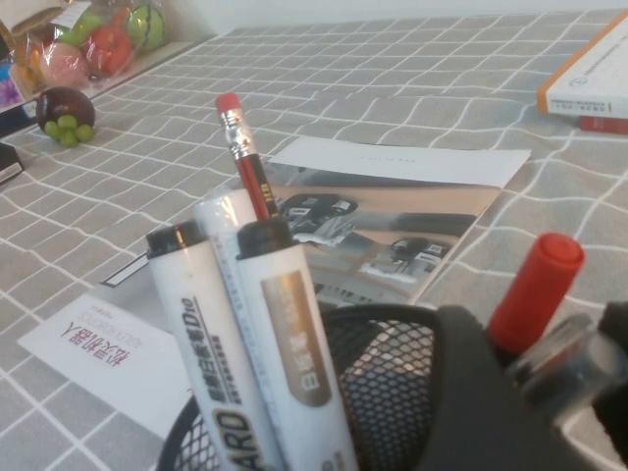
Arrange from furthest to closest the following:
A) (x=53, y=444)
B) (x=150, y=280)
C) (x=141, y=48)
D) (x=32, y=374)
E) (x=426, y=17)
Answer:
(x=141, y=48) → (x=426, y=17) → (x=150, y=280) → (x=32, y=374) → (x=53, y=444)

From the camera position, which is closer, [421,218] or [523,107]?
[421,218]

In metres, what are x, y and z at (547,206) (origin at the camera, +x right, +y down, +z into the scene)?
(0.142, -0.021, 0.351)

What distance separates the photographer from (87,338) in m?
0.357

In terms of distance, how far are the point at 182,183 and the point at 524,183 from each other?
285mm

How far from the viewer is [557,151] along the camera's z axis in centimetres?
39.9

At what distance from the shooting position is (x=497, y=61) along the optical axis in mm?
566

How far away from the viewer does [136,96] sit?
0.799 meters

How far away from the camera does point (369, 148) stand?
0.478m

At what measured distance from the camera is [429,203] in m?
0.382

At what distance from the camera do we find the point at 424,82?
56.9 centimetres

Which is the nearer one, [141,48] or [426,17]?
[426,17]

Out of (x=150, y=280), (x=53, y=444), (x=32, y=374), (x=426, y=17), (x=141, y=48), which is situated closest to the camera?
(x=53, y=444)

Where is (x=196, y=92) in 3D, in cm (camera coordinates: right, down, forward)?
(-13.6, -18.6, 74.0)

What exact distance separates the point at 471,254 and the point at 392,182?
10.5 cm

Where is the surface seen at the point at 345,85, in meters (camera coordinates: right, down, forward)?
(0.042, -0.163, 0.621)

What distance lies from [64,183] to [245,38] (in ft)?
1.412

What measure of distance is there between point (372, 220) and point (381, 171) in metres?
0.069

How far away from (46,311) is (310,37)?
1.836 ft

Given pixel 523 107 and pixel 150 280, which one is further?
pixel 523 107

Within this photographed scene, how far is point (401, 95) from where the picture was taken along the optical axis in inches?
21.93

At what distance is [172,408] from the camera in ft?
0.954

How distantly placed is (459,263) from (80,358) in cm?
22.1
